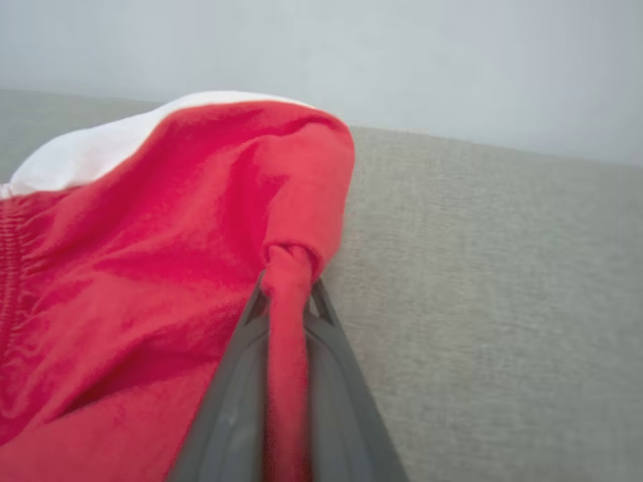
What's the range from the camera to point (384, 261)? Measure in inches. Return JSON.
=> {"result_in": 6.0}
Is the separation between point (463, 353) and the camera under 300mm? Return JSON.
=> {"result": true}
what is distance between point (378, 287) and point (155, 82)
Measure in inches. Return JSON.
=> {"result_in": 18.2}
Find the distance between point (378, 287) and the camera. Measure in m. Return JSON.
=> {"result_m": 0.142}
